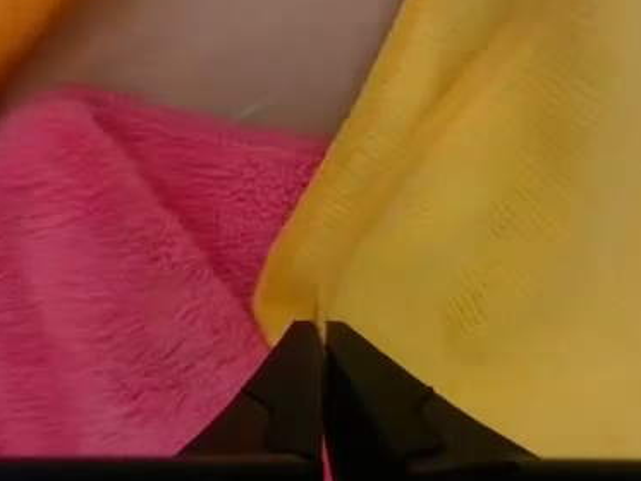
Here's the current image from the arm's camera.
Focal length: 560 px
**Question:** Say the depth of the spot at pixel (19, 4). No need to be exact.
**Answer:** 0.12 meters.

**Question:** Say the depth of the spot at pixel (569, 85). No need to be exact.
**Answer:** 0.14 meters.

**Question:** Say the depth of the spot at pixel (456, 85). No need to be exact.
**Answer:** 0.14 meters.

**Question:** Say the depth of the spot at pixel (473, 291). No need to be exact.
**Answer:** 0.15 meters.

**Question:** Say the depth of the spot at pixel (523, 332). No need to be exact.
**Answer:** 0.15 meters.

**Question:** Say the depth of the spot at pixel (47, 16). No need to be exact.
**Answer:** 0.13 meters.

